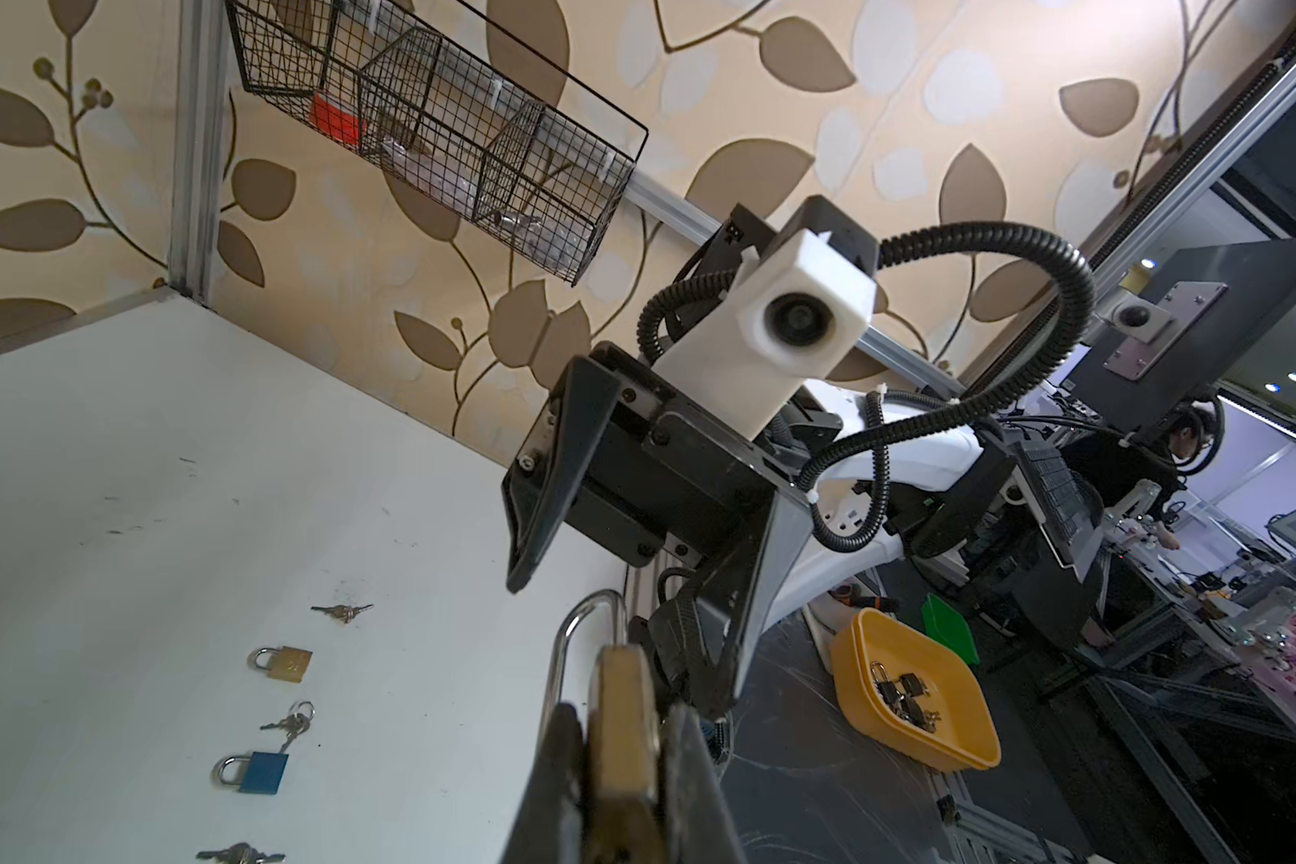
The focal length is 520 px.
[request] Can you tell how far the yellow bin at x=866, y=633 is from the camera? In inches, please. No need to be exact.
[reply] 32 in
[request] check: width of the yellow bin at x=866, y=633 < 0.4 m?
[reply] Yes
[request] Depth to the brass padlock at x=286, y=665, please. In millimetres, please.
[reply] 440 mm
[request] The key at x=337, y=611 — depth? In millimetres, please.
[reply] 499 mm
